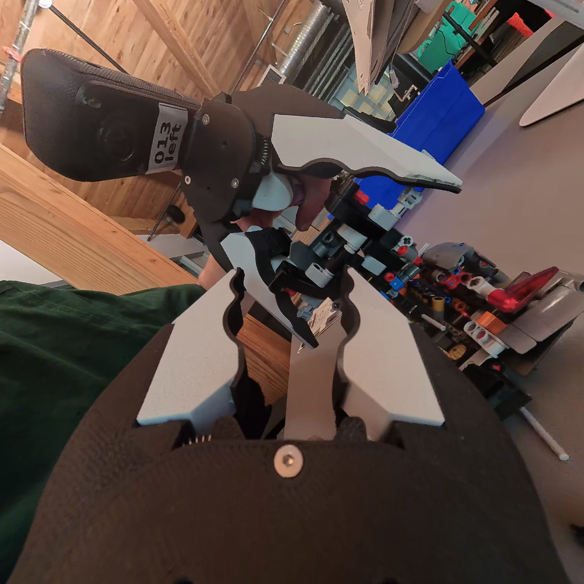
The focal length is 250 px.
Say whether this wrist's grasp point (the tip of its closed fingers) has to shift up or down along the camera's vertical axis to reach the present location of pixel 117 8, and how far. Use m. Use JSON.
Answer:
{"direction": "up", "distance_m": 2.604}

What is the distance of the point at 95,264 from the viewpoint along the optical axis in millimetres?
698

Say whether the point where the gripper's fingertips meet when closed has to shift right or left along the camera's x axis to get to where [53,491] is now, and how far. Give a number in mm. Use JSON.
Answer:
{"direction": "left", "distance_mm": 48}

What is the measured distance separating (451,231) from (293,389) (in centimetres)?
30.8

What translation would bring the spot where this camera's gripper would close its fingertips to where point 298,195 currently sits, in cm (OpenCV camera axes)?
(0.4, -6.1, 4.1)

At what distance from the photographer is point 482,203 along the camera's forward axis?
0.843ft

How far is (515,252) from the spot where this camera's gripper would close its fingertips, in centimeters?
16.8

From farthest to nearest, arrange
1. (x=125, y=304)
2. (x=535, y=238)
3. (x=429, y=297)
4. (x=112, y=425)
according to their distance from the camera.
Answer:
1. (x=125, y=304)
2. (x=535, y=238)
3. (x=429, y=297)
4. (x=112, y=425)

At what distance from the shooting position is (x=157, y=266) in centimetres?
76.2

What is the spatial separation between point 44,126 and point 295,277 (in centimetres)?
12.7

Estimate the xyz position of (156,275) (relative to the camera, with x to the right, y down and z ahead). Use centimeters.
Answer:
(-39.6, -4.9, 71.7)

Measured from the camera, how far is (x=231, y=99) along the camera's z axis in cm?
14.9

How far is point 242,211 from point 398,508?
0.162m

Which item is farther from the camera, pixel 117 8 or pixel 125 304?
pixel 117 8

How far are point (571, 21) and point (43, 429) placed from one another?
0.624 meters

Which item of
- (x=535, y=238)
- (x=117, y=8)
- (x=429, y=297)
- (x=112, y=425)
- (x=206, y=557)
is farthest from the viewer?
(x=117, y=8)

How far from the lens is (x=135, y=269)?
69.7cm

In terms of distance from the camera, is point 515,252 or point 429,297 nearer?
point 429,297

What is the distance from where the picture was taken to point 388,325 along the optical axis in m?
0.090

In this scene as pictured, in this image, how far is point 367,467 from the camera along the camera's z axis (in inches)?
1.91

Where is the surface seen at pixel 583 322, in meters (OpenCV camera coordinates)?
(0.142, 0.015, 0.119)

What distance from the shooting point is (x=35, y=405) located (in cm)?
22.4

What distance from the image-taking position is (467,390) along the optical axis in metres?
0.068

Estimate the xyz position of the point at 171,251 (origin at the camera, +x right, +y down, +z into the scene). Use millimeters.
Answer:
(-2184, -743, 4449)

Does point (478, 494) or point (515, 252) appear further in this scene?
point (515, 252)

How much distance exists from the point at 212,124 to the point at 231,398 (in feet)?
0.526

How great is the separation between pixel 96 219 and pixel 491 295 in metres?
0.977
